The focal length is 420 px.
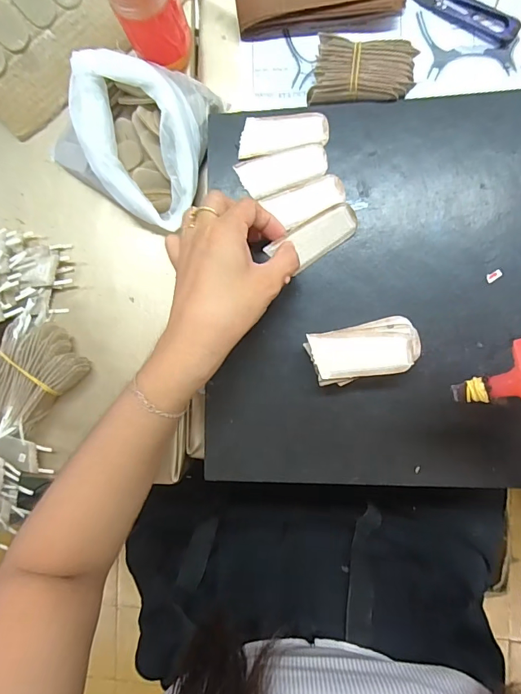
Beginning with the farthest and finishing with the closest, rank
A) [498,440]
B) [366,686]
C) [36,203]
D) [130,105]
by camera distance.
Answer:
[36,203], [130,105], [498,440], [366,686]

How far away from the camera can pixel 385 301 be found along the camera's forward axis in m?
0.326

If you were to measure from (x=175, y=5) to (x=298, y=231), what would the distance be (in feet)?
0.662

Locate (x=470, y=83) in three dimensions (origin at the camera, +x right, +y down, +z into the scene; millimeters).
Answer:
(173, -218, 343)

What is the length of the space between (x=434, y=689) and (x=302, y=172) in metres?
0.351

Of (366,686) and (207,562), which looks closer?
(366,686)

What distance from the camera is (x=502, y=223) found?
317mm

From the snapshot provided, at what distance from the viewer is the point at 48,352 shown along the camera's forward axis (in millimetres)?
342

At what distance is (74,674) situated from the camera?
0.258 m

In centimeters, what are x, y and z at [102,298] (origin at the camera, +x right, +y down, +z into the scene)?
(-14.0, -4.3, 36.9)

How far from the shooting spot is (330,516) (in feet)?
1.341

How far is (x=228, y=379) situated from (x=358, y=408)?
0.350ft

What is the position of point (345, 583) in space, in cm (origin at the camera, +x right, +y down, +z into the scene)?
(7.4, 20.7, 36.3)

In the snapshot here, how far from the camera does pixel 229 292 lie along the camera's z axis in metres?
0.263

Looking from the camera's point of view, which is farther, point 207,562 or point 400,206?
point 207,562

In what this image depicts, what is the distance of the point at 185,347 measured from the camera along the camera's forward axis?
26.0 cm

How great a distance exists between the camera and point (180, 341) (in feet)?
0.857

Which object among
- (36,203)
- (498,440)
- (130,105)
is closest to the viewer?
(498,440)

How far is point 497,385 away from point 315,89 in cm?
26.0

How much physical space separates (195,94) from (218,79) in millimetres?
40

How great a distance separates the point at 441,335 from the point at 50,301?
1.096 feet

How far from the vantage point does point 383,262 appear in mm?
328

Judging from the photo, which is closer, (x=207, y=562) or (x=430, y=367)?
(x=430, y=367)
